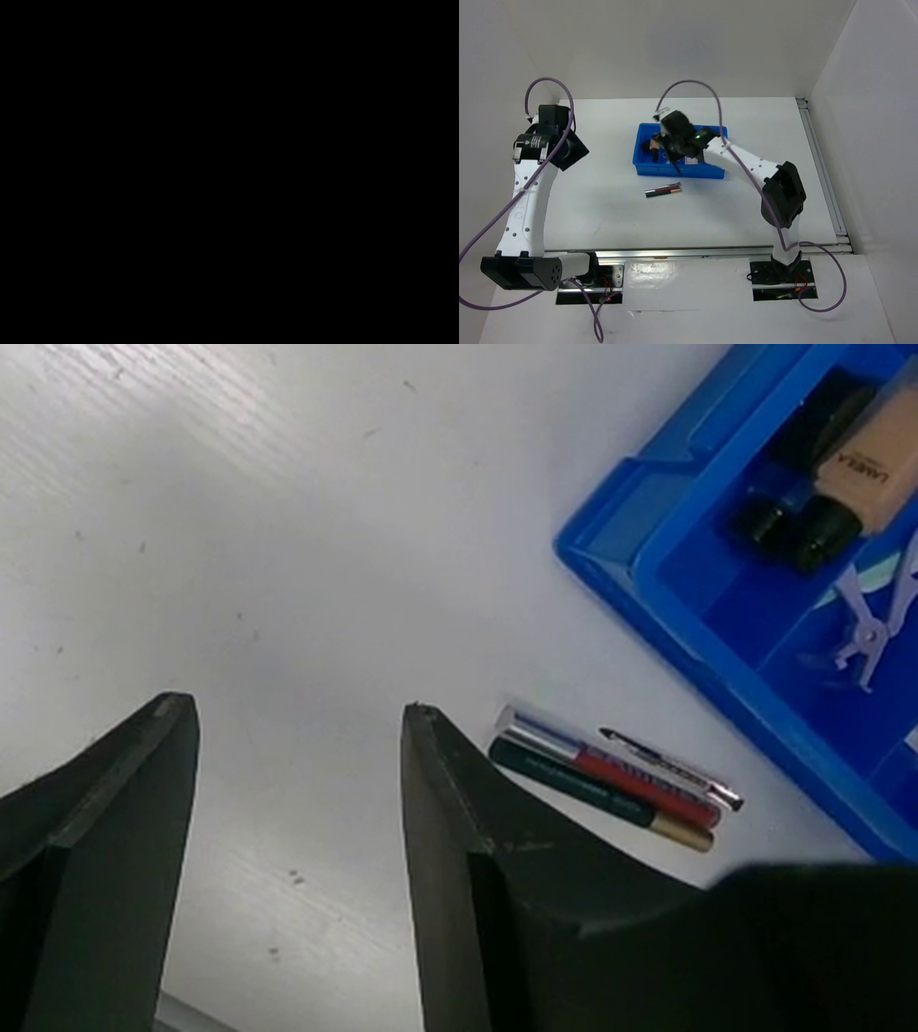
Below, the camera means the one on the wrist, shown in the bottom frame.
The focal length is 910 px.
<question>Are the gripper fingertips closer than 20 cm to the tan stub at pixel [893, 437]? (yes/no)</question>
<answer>no</answer>
